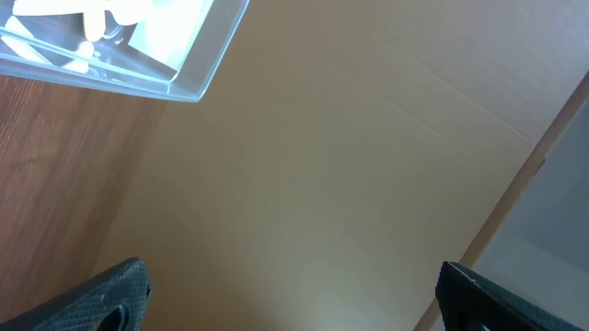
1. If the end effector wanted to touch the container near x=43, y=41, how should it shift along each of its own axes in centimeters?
18cm left, 6cm up, 15cm forward
